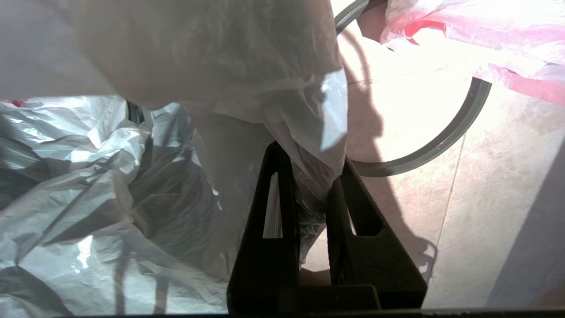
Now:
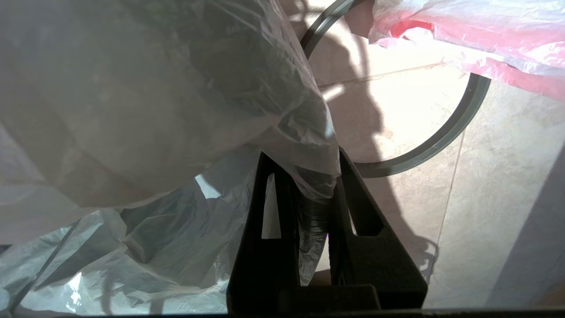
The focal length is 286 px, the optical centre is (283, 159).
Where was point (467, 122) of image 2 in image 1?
[468, 126]
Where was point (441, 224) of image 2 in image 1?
[441, 226]
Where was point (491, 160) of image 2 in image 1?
[490, 164]
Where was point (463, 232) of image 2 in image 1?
[462, 235]
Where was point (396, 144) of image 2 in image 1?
[399, 145]
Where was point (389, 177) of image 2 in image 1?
[392, 178]
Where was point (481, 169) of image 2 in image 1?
[480, 173]
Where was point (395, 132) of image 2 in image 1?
[399, 133]
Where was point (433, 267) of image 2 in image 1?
[432, 270]
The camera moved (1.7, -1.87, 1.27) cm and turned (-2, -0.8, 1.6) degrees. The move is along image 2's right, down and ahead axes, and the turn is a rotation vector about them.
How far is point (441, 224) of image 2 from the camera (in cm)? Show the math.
In image 1: (441, 226)
Lens distortion: small
With the camera's turn undone = (441, 226) rotated by (2, 0.8, -1.6) degrees = (447, 212)
Parallax in y = 212 - 224 = -12 px
Pixels from centre = 212 - 159 = 53 px
Depth = (focal length * move down - pixels from centre * move ahead) / parallax = (286 * (-1.87) - 53 * 1.27) / (-12) = (-534.82 - 67.31) / (-12) = -602.13 / (-12) = 50.2 cm
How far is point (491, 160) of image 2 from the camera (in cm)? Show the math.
In image 1: (490, 164)
Lens distortion: small
With the camera's turn undone = (490, 164) rotated by (2, 0.8, -1.6) degrees = (496, 148)
Parallax in y = 148 - 160 = -12 px
Pixels from centre = 148 - 159 = -11 px
Depth = (focal length * move down - pixels from centre * move ahead) / parallax = (286 * (-1.87) - (-11) * 1.27) / (-12) = (-534.82 - (-13.97)) / (-12) = -520.85 / (-12) = 43.4 cm
